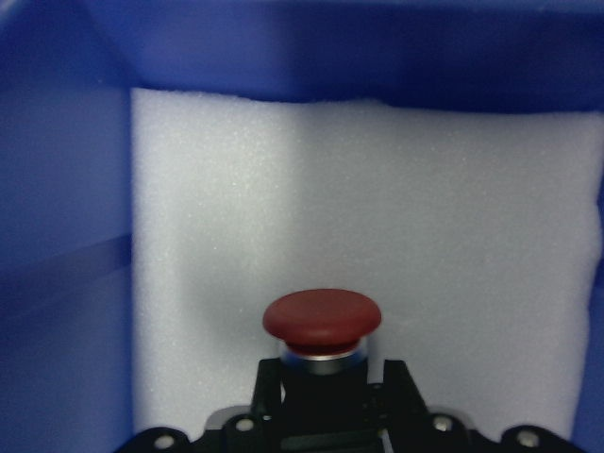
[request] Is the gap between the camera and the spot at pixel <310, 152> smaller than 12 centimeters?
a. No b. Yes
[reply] a
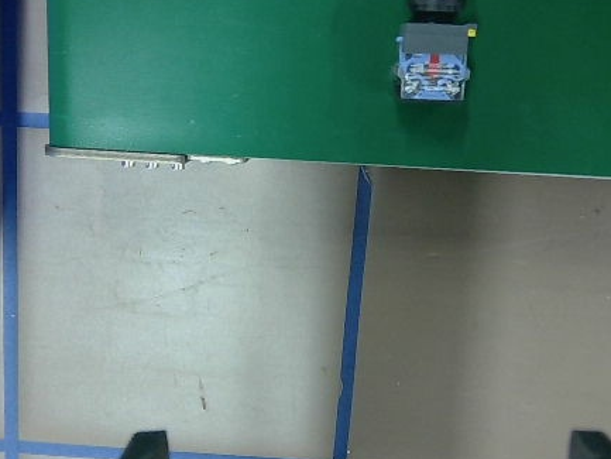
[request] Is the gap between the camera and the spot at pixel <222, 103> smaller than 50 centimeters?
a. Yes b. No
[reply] a
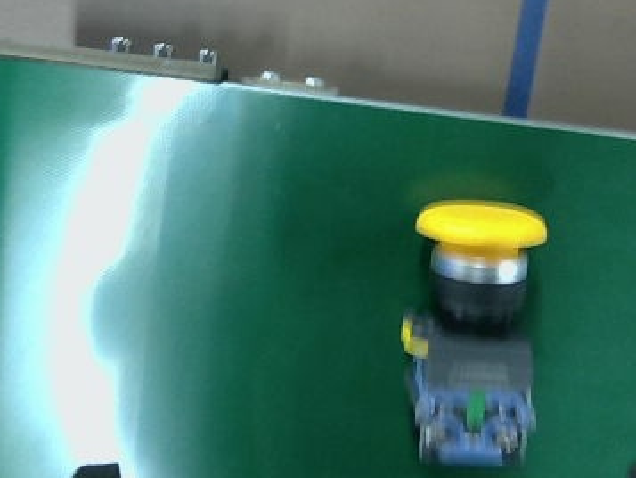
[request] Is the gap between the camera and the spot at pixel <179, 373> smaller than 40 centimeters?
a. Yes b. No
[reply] a
